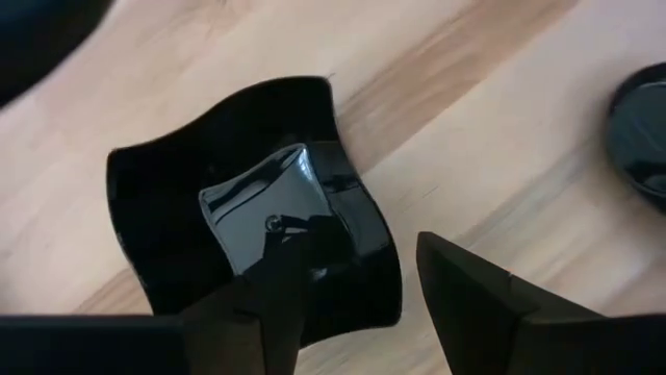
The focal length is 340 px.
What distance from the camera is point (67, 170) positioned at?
0.158 metres

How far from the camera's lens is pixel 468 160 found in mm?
136

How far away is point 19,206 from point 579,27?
0.853 feet

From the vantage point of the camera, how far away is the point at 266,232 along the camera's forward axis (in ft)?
0.371

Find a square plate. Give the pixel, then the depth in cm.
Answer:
(255, 225), 11.4 cm

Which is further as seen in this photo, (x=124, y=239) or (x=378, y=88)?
(x=378, y=88)

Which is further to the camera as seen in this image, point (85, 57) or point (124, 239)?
point (85, 57)

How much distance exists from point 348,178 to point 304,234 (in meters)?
0.023

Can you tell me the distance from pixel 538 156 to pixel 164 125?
0.159 meters

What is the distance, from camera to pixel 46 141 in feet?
0.521

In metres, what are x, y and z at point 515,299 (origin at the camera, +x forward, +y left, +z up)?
(0.063, -0.034, -0.021)

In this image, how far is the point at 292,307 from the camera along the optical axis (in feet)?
0.261

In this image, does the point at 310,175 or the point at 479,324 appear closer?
the point at 479,324

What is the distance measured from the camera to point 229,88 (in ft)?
0.485

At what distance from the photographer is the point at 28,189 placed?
0.160m

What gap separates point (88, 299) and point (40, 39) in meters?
0.125

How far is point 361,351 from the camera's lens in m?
0.141

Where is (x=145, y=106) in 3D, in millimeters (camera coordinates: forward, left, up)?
(153, 87, 38)
